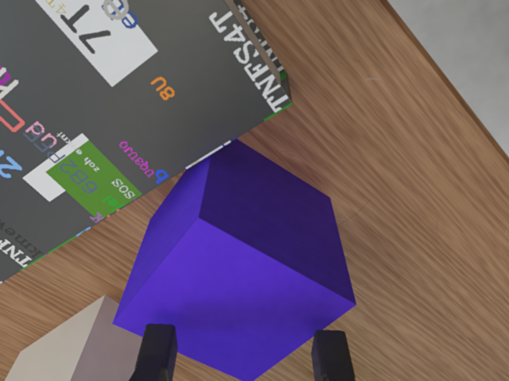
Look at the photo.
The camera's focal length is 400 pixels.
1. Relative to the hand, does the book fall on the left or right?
Left.
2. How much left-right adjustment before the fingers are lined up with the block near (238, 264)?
Left: 0.2 cm.
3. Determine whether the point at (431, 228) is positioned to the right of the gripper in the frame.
Yes.
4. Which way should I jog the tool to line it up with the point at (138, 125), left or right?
Left.
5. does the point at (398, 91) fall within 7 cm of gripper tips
No.
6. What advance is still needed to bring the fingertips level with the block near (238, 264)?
0.7 cm.
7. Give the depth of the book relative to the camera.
13.4 cm.
